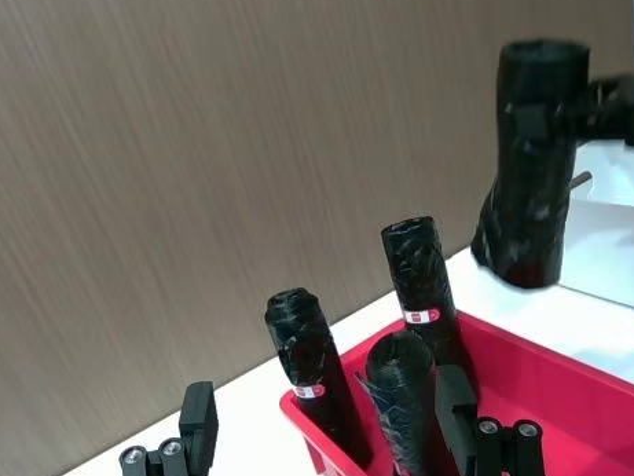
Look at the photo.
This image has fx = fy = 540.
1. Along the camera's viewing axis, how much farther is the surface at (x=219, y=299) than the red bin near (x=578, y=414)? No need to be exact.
About 187 mm.
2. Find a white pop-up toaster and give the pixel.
White pop-up toaster not found.
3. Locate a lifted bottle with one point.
(x=531, y=164)
